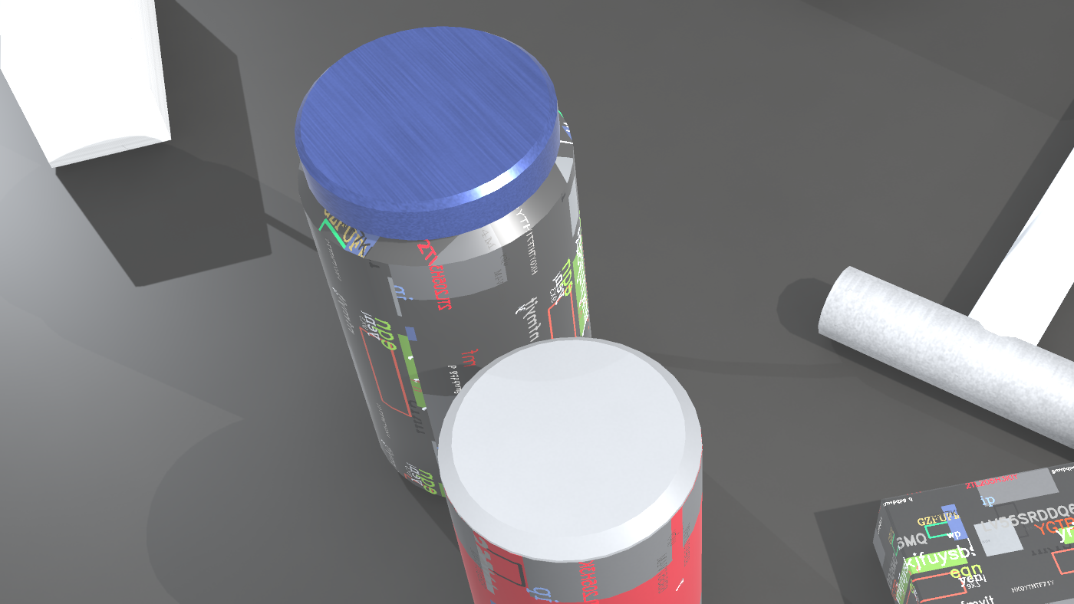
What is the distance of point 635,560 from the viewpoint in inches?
13.18

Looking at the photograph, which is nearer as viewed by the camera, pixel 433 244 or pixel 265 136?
pixel 433 244

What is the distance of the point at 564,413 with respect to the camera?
34.9cm

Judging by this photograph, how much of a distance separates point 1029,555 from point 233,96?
38.4 cm

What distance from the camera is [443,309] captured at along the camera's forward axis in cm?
38.8

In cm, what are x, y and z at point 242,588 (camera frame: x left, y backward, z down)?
(9.8, -46.4, 9.5)

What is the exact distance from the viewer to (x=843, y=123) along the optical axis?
574mm

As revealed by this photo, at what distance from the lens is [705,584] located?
45.0 centimetres

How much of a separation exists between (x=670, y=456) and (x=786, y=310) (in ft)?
0.626

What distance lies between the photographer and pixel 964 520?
1.390ft

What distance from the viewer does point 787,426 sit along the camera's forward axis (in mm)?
484

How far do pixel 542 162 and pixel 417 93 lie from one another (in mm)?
42

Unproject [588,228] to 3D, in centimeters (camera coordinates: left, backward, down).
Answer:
(-2.0, -55.0, -2.9)

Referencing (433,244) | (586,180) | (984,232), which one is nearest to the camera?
(433,244)

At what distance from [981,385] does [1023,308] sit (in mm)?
33

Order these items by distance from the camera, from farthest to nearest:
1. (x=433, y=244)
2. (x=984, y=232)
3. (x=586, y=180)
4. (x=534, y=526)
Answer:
(x=586, y=180), (x=984, y=232), (x=433, y=244), (x=534, y=526)

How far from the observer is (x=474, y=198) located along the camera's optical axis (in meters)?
0.363

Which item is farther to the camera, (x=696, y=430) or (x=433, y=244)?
(x=433, y=244)

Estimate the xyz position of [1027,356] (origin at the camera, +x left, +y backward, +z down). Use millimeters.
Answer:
(-162, -462, 18)

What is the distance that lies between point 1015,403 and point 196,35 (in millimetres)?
398

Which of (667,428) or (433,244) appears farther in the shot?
(433,244)

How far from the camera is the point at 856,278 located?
48.9 centimetres

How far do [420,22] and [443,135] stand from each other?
10.86 inches
